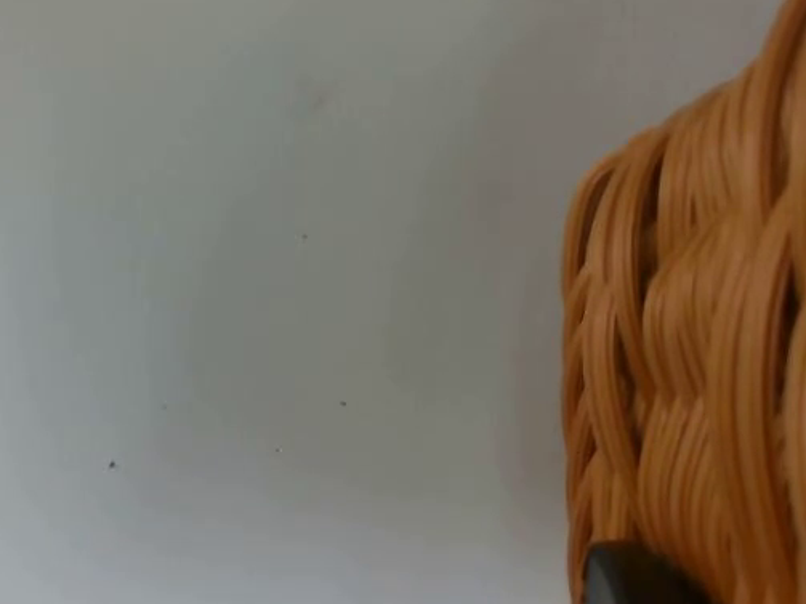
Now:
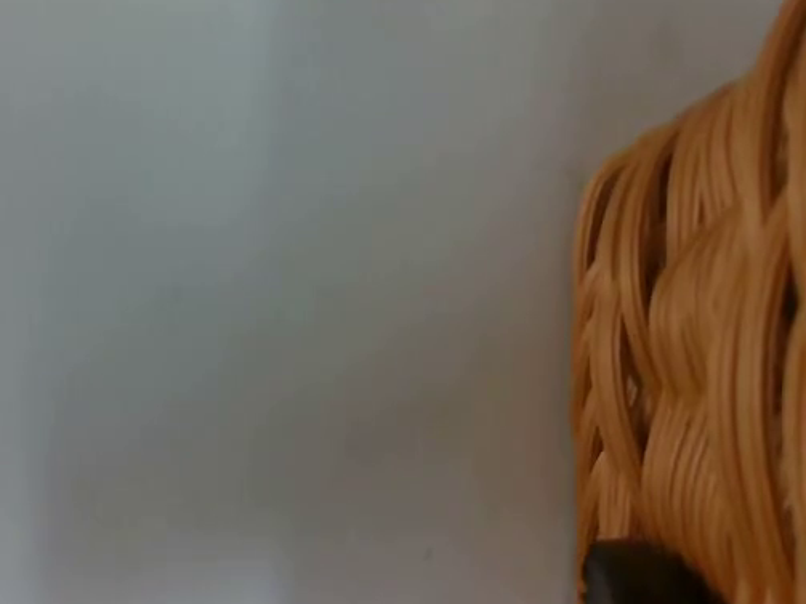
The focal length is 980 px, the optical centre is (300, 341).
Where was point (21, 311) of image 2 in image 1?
[562, 161]
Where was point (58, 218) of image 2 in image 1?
[587, 123]
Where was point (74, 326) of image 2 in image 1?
[580, 176]
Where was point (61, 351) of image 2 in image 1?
[571, 186]
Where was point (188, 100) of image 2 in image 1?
[651, 85]
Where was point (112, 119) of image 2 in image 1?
[620, 84]
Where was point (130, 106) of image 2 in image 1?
[629, 80]
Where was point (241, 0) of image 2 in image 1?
[683, 46]
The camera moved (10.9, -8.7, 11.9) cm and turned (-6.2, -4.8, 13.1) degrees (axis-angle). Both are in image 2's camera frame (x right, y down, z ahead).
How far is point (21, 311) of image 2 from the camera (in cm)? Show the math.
In image 1: (562, 161)
Lens distortion: small
Without the rotation = (562, 161) rotated by (6.2, 4.8, -13.1) degrees = (598, -25)
Parallax in x = 598 - 21 = 577 px
Pixels from centre = 598 - 300 = 298 px
Depth = (focal length * move right - pixels from centre * move ahead) / parallax = (980 * 10.9 - 298 * 11.9) / 577 = (10682 - 3546.2) / 577 = 7135.8 / 577 = 12.4 cm
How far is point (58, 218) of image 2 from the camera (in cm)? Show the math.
In image 1: (587, 123)
Lens distortion: small
Without the rotation = (587, 123) rotated by (6.2, 4.8, -13.1) degrees = (616, -72)
Parallax in x = 616 - 58 = 558 px
Pixels from centre = 616 - 300 = 316 px
Depth = (focal length * move right - pixels from centre * move ahead) / parallax = (980 * 10.9 - 316 * 11.9) / 558 = (10682 - 3760.4) / 558 = 6921.6 / 558 = 12.4 cm
